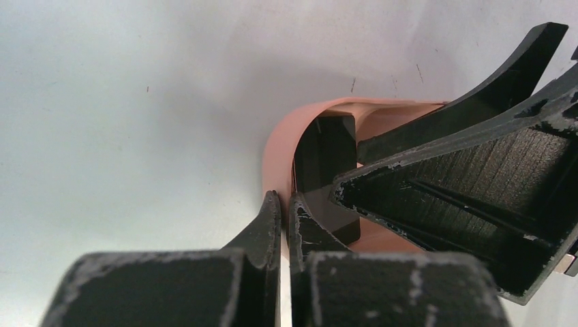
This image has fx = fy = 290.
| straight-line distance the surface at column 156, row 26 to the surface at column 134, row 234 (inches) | 4.1 |
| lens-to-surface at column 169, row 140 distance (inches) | 5.9 |
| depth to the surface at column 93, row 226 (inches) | 5.4 |
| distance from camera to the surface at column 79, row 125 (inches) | 5.2 |
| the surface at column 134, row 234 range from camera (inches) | 5.8 |
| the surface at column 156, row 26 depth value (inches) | 5.6 |
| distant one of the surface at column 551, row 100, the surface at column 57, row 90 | surface at column 57, row 90 |
